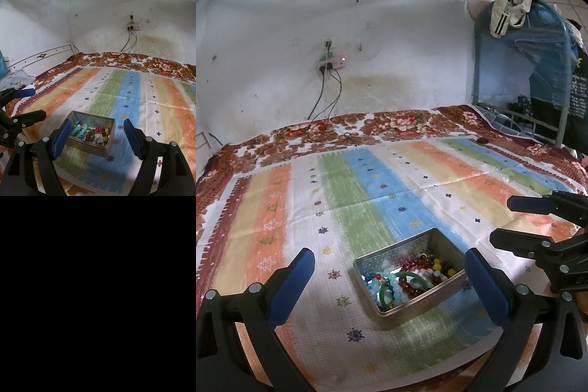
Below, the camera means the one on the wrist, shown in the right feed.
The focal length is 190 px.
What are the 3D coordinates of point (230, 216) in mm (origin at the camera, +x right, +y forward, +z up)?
(-494, 407, -60)

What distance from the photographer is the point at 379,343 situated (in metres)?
0.195

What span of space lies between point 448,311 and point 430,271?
7.7cm

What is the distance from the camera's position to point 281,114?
0.981m

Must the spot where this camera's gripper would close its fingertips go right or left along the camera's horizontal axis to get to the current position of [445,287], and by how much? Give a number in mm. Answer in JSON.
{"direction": "right", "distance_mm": 73}

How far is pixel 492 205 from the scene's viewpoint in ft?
1.512

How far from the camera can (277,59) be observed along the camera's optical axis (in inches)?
30.17

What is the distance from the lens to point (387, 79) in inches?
44.01

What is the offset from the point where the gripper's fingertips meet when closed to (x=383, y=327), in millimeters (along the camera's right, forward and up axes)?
(-8, 76, -142)

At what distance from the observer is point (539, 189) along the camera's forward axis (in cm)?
52.4

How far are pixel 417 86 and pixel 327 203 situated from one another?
1188mm

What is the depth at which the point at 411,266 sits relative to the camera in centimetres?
30.5

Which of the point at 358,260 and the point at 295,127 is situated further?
the point at 295,127

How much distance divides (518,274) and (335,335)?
0.340m

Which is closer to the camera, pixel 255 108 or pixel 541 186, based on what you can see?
pixel 541 186

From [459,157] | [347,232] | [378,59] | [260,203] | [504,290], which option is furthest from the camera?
[378,59]

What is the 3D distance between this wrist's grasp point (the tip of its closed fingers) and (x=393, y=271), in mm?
192

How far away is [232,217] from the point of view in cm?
40.2

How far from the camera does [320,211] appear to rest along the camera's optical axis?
0.443m

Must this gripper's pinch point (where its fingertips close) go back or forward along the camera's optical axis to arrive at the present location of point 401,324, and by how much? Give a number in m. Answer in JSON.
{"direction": "forward", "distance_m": 0.091}

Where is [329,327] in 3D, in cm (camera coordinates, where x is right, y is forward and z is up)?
(-8.8, 20.5, -18.8)

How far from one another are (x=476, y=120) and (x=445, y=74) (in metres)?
0.457

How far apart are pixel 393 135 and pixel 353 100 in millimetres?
418

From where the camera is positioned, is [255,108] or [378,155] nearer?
[378,155]

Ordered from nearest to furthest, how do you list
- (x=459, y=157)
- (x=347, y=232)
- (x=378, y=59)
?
(x=347, y=232)
(x=459, y=157)
(x=378, y=59)

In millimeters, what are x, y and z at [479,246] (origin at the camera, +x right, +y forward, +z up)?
(176, 336, -102)

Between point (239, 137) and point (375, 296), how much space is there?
4.408ft
